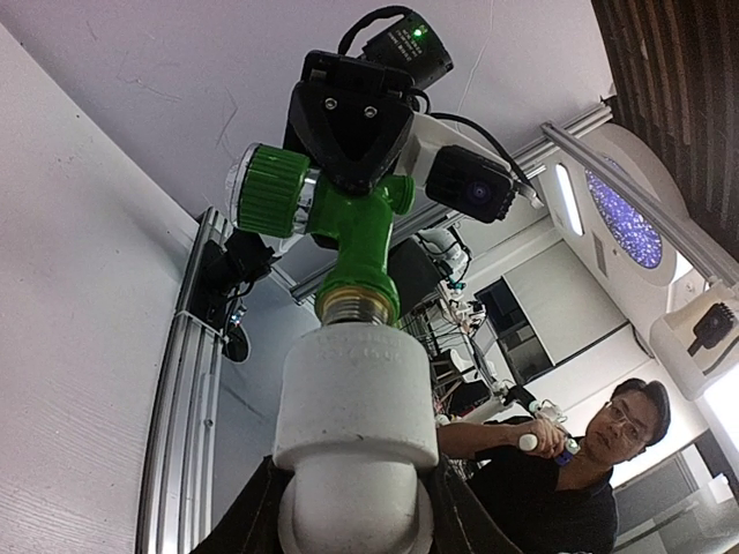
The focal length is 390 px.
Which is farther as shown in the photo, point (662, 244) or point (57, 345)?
point (662, 244)

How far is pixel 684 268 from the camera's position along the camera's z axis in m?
2.320

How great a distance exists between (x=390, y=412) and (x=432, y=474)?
0.022 m

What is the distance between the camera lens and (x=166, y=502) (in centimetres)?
36.7

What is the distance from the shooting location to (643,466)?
2.869m

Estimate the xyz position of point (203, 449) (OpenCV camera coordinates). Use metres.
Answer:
(-0.211, 0.243, 0.466)

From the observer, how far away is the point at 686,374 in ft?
1.110

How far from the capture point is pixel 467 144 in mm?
223

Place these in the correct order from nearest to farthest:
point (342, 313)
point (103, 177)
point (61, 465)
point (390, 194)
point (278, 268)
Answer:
point (342, 313), point (390, 194), point (61, 465), point (103, 177), point (278, 268)

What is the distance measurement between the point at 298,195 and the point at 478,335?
2.871m

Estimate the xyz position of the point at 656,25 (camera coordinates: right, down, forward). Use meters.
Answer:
(1.658, -1.364, 1.459)

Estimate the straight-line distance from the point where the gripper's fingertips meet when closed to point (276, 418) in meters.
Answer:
0.615

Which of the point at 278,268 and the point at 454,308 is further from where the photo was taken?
the point at 454,308

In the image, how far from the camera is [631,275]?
3593 millimetres

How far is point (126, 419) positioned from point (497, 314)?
5.336 metres

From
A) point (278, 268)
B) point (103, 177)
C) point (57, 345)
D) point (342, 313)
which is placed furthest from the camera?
point (278, 268)

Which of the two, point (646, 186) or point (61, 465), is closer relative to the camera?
point (61, 465)

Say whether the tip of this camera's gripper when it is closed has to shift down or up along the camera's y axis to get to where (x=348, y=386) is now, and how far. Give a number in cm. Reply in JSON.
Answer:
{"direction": "up", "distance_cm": 2.9}

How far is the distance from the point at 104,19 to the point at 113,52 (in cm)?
6.9

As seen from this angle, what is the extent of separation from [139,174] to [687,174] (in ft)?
9.826

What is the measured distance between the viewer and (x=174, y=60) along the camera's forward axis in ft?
1.925

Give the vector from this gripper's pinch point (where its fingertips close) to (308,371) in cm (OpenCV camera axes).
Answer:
(-1.1, -3.0, -1.2)

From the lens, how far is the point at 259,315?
0.785m

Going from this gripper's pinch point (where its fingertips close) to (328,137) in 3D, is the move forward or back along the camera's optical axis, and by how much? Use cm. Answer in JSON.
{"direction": "forward", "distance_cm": 7.2}

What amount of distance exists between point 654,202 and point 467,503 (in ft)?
2.162

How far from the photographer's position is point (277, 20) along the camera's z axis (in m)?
0.580

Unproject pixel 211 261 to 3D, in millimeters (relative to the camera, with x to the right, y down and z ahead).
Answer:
(-272, -16, 690)
